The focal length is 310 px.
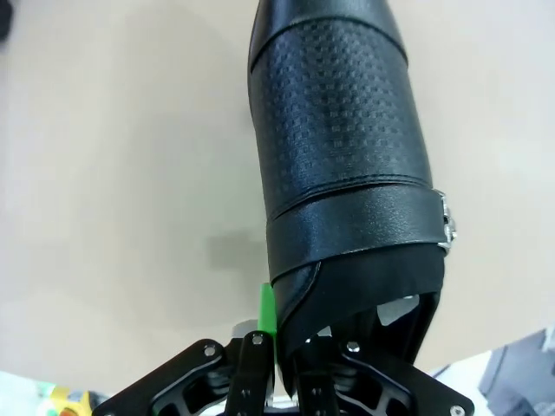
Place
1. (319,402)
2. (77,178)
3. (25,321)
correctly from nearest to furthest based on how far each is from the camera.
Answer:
(319,402)
(77,178)
(25,321)

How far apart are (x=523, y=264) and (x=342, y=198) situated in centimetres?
34.2

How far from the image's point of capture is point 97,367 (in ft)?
0.898

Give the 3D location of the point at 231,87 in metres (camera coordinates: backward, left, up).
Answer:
(-0.229, 0.036, 0.099)

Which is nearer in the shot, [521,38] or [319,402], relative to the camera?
[319,402]

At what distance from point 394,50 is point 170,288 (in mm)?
243

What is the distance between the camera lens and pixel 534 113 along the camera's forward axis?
25.5 centimetres

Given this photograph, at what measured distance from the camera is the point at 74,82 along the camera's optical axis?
21.3 centimetres

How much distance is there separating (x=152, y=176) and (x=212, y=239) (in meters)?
0.071

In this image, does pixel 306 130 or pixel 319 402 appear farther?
pixel 306 130

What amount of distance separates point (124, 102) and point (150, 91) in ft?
0.078

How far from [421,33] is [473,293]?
272 mm

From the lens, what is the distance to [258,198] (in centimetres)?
25.0

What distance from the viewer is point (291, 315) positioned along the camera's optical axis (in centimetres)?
10.6

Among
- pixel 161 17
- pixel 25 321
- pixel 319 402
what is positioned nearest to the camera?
pixel 319 402

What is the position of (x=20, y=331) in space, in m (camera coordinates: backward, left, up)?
(-0.257, 0.296, -0.134)

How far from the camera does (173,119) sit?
0.230 m

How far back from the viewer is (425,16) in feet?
0.741

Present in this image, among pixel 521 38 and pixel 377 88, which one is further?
pixel 521 38

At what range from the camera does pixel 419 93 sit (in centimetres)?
24.2

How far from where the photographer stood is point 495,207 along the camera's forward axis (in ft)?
0.897

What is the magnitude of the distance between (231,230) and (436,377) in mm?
452

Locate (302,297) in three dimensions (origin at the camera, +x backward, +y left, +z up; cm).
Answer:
(-10.4, -0.8, -2.8)
